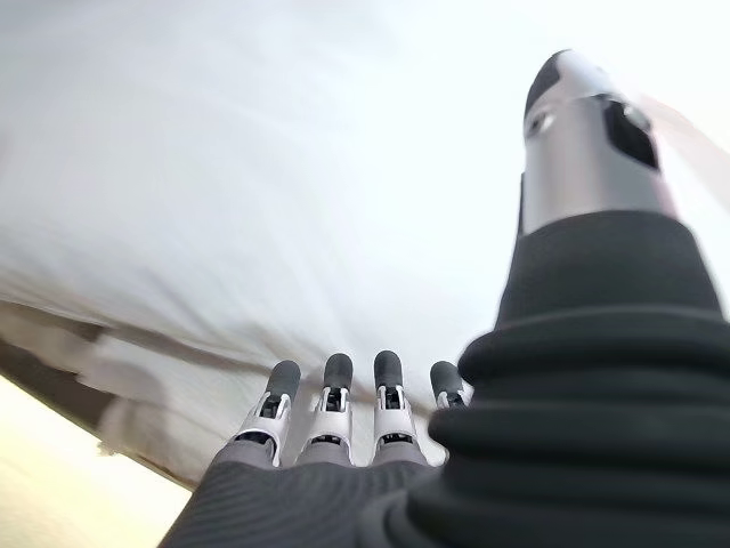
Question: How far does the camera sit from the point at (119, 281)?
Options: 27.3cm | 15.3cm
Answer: 27.3cm

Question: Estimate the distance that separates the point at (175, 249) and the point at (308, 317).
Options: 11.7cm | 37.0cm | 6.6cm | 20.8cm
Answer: 11.7cm

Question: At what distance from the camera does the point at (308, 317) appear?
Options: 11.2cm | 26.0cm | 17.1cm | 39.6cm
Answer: 26.0cm

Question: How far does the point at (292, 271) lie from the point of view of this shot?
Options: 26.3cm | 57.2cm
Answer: 26.3cm

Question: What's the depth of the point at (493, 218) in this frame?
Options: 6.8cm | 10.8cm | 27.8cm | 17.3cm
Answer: 27.8cm

